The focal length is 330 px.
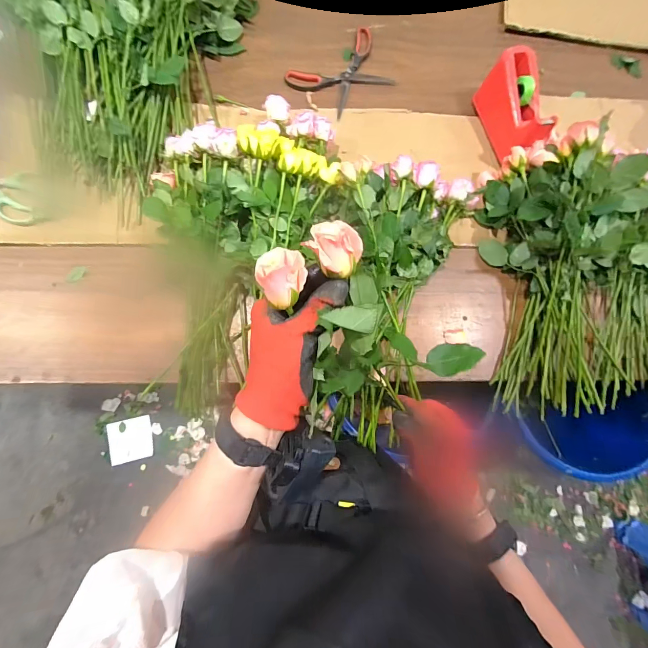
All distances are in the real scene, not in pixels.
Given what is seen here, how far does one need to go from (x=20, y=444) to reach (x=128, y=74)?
1320 millimetres

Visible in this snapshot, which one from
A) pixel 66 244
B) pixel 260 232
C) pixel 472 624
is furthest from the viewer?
pixel 66 244

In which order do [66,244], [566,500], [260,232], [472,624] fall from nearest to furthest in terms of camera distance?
[472,624] → [260,232] → [66,244] → [566,500]

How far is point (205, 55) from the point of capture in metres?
0.75

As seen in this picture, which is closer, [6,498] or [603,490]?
[6,498]

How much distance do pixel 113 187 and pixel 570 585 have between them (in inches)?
88.84

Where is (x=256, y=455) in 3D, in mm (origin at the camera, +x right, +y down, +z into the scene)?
(-59, 114, 283)

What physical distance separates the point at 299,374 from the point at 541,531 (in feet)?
5.73

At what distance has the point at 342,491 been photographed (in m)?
0.38

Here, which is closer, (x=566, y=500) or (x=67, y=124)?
(x=67, y=124)

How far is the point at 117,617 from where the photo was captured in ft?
0.77

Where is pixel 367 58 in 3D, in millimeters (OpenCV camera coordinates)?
(104, -633, 778)

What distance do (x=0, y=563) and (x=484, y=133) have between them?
6.905 ft

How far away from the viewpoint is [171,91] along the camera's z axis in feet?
2.13

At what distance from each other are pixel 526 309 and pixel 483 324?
9.2 centimetres

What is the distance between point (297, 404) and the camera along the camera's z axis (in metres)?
0.29

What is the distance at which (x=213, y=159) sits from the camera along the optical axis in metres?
0.58

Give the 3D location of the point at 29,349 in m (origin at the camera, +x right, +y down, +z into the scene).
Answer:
(-0.549, 0.048, 0.610)

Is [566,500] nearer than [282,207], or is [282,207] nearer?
[282,207]

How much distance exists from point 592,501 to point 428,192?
1719 mm

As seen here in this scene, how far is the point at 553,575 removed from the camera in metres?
1.46

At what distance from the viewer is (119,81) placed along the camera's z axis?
0.63 meters

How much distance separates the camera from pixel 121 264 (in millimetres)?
626
